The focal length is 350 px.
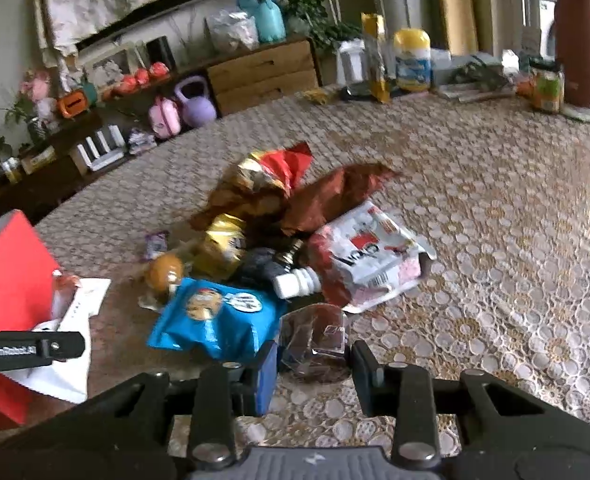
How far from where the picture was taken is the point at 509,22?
1146 mm

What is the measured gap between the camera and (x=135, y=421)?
0.062m

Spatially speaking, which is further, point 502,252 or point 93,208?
point 93,208

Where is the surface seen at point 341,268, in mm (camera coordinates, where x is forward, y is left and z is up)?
(231, -31, -18)

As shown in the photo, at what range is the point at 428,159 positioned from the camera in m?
0.373

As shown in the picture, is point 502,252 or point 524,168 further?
point 524,168

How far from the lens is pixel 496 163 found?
1.118 feet

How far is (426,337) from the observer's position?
0.683 ft

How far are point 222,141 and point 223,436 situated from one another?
543mm

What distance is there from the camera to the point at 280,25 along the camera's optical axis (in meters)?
1.522

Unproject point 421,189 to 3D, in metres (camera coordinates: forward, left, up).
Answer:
(0.331, -0.124, 0.051)

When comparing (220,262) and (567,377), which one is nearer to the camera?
(567,377)

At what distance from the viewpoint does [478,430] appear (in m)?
0.057

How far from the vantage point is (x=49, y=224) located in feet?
1.706

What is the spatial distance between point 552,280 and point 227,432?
0.835 feet

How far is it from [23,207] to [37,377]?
83.82 inches

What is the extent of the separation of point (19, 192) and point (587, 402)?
235.5 cm

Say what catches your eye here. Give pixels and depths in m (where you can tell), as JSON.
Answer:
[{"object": "brown flask", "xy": [576, 30]}, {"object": "blue cookie bag", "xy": [213, 315], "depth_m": 0.222}, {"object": "yellow bag", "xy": [224, 243], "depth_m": 0.281}, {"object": "white-red pouch", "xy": [370, 256], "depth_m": 0.232}, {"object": "round table", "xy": [529, 233], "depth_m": 0.252}, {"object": "white cap", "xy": [295, 283], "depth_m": 0.234}]
